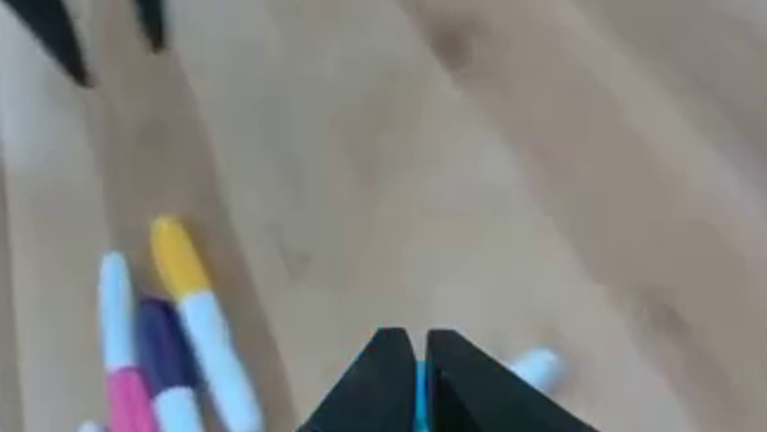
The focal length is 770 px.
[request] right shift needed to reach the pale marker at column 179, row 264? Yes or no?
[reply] no
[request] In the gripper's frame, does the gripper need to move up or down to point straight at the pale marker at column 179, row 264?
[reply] down
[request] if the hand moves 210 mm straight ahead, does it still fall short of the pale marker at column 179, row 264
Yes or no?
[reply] no
